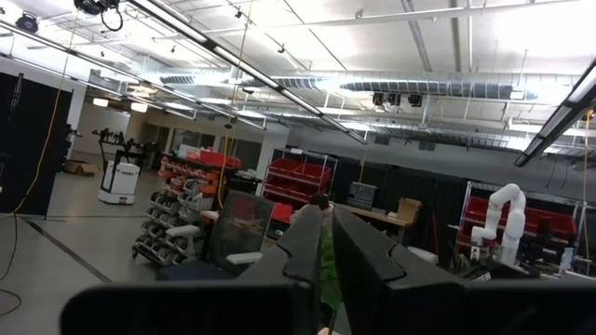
Q1. how far away is the spot at x=87, y=44 from the spot at x=54, y=52
A. 0.11 meters
B. 0.24 meters
C. 0.52 meters
D. 0.05 meters
A1. C

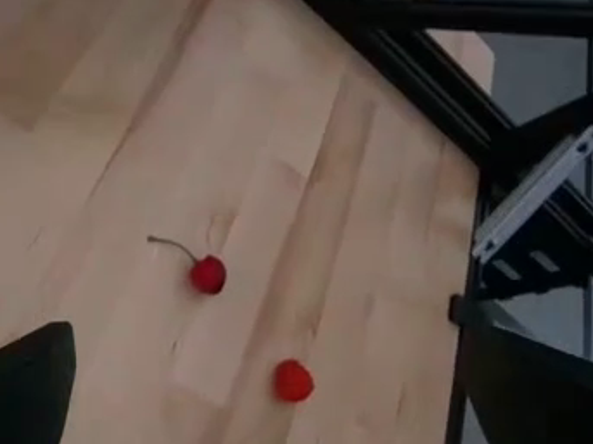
Q2. how far away is the spot at x=175, y=348 from the spot at x=384, y=418
A. 1.40 meters
B. 0.18 meters
C. 0.36 meters
D. 0.71 meters
A2. B

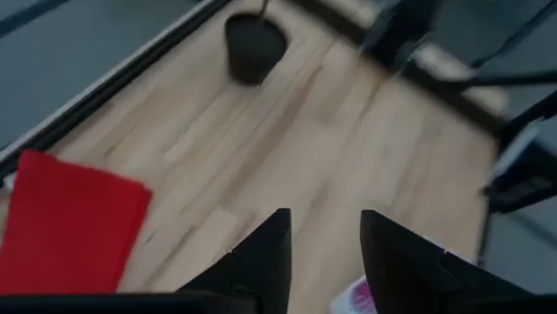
Q3. how far away is the spot at x=539, y=291 from the spot at x=202, y=82
A. 2.00 meters
B. 4.33 meters
C. 0.93 meters
D. 0.43 meters
A3. A

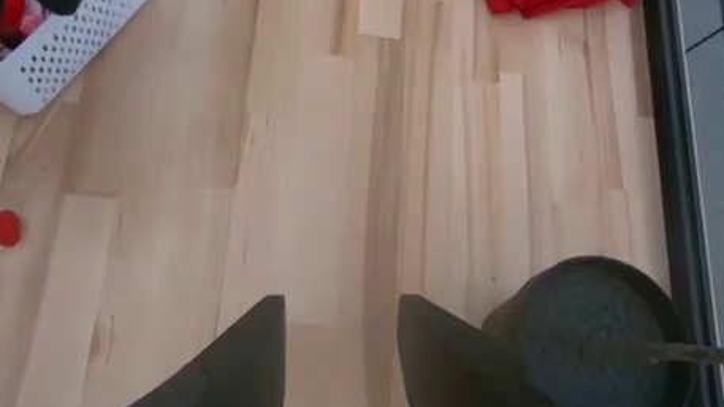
Q4. how far away is the spot at x=407, y=349 from the spot at x=144, y=306
A. 0.33 meters
B. 0.63 meters
A4. A

